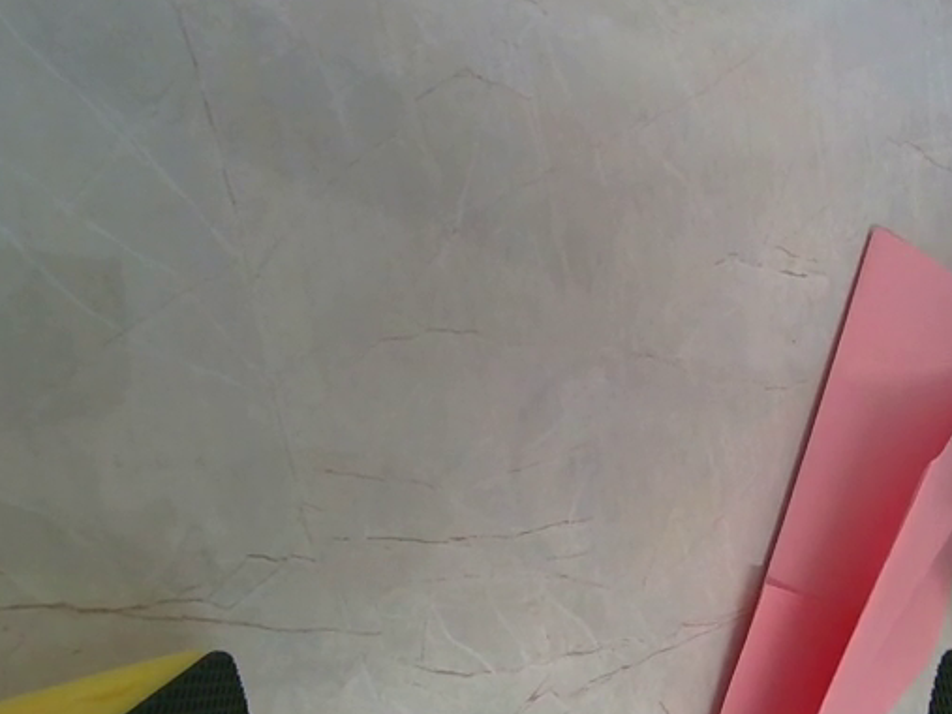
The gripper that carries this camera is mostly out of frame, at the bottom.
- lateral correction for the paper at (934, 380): Right: 10 centimetres.
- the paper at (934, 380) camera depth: 21 centimetres.
